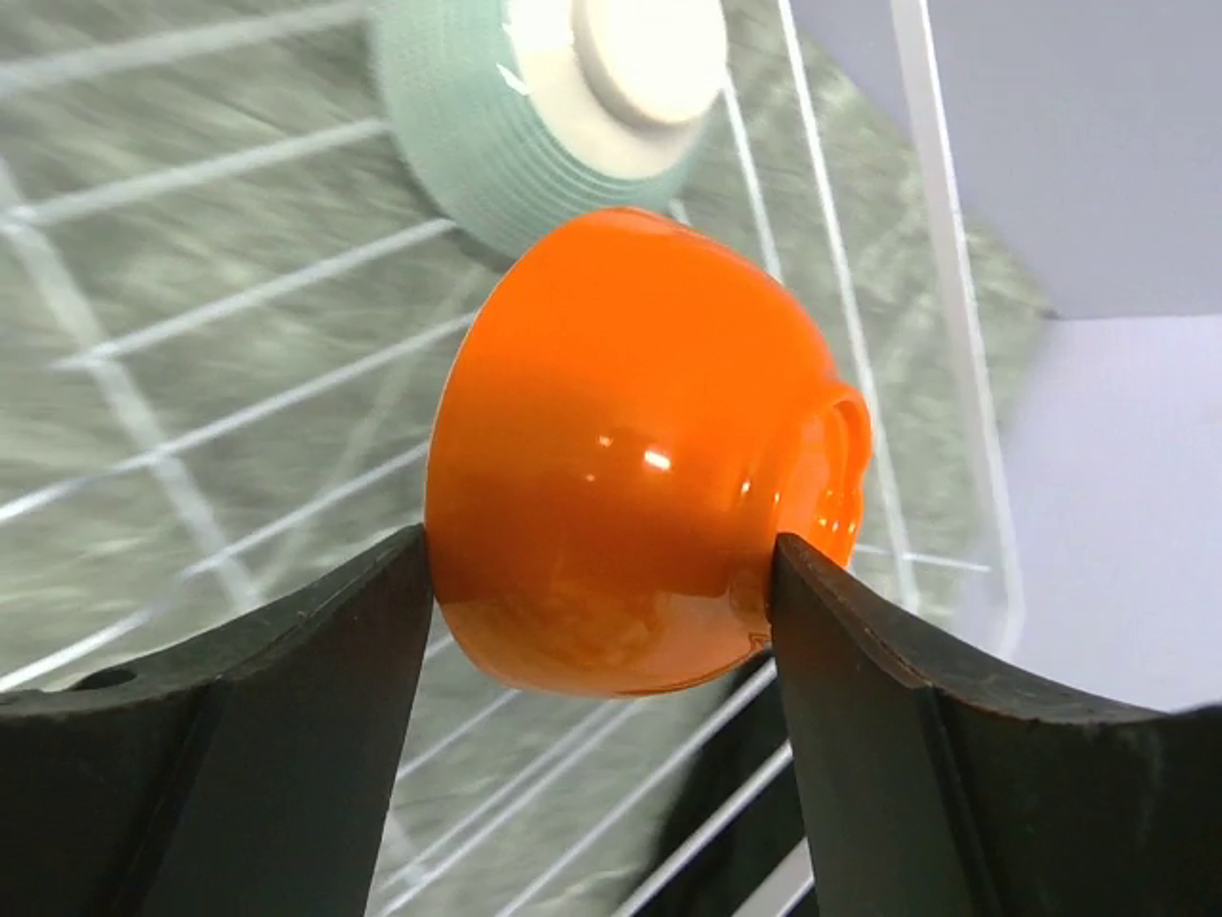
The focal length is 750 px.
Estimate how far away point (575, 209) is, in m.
0.216
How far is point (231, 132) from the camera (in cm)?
21.1
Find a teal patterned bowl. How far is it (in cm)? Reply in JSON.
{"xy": [541, 113], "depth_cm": 19.8}
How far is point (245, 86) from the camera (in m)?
0.212
